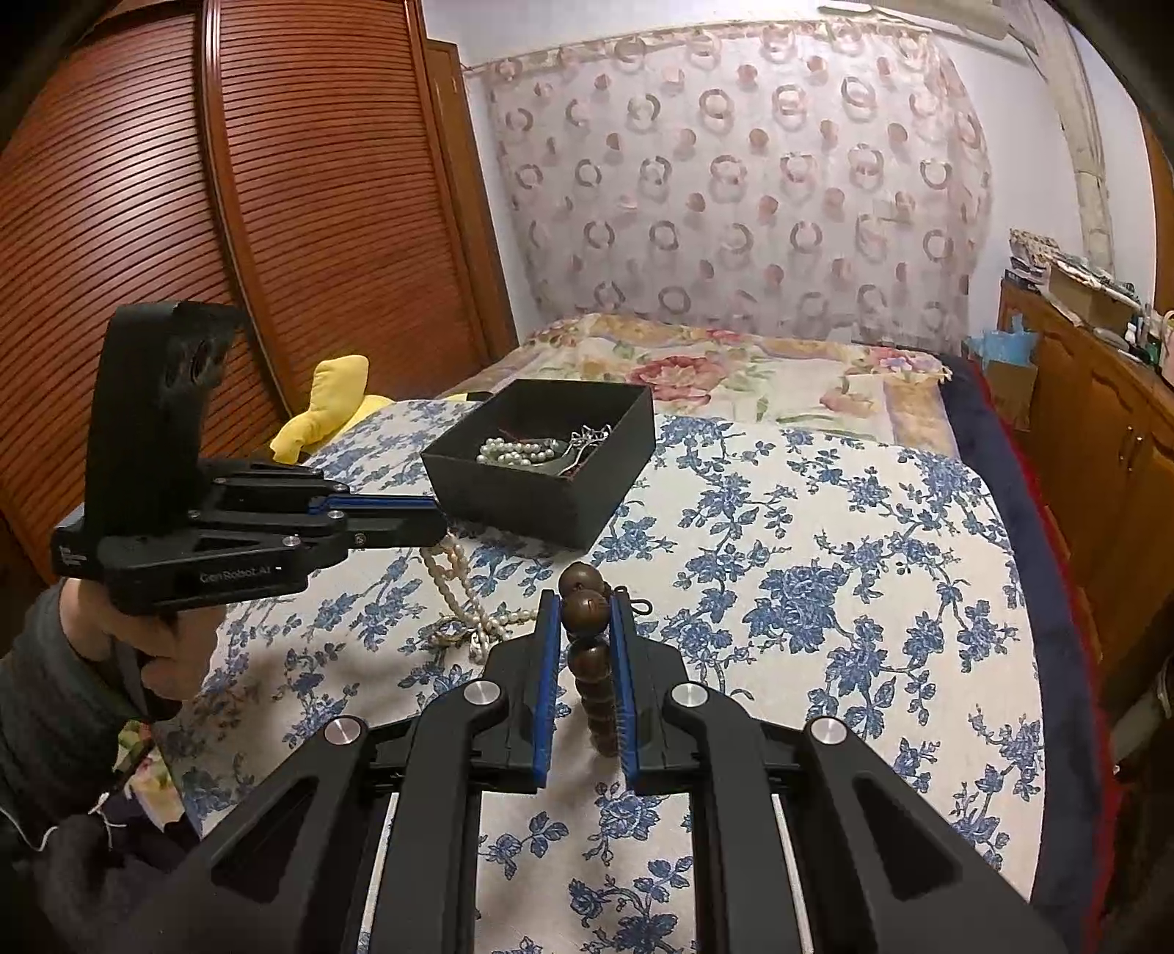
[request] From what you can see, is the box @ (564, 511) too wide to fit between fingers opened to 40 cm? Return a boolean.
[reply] false
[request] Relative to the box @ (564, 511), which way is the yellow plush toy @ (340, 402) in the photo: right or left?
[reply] left
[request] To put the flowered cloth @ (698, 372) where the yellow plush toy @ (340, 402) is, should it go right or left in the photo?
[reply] left
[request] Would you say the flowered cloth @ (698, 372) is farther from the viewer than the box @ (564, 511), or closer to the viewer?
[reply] farther
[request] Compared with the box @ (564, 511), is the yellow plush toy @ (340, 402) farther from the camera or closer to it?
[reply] farther
